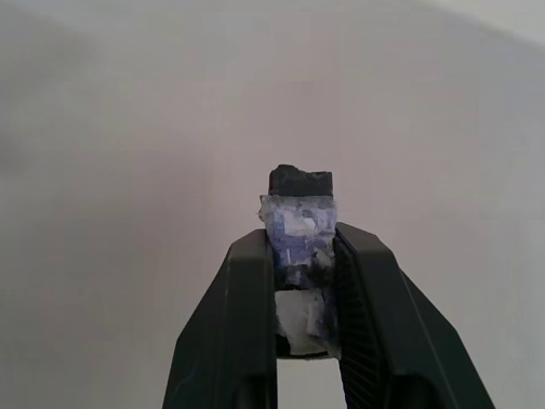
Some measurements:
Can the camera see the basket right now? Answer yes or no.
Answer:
no
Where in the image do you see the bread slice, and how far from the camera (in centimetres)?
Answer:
I can't find the bread slice in this picture.
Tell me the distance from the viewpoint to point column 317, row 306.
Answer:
8 cm
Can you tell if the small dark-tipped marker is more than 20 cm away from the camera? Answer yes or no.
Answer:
no
